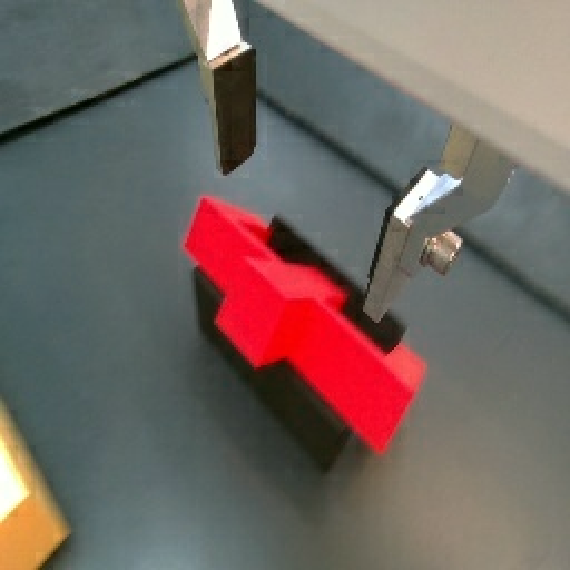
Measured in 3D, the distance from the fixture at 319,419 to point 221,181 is 22.6 cm.
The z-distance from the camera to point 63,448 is 20.9 cm.
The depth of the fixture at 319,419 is 19.1 cm.
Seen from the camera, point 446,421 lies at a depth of 24.2 cm.
